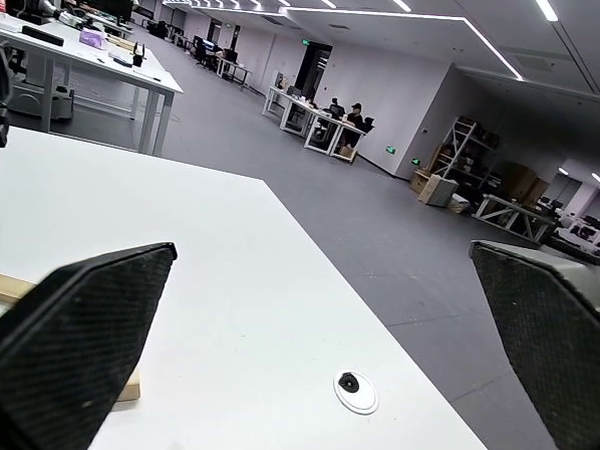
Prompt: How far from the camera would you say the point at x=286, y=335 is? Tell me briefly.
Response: It's about 16.3 inches away.

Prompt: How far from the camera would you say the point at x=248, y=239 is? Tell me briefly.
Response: It's about 24.4 inches away.

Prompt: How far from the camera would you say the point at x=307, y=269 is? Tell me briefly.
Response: It's about 23.4 inches away.

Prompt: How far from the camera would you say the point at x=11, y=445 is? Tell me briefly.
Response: It's about 1.8 inches away.

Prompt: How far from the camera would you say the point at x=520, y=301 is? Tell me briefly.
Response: It's about 2.8 inches away.

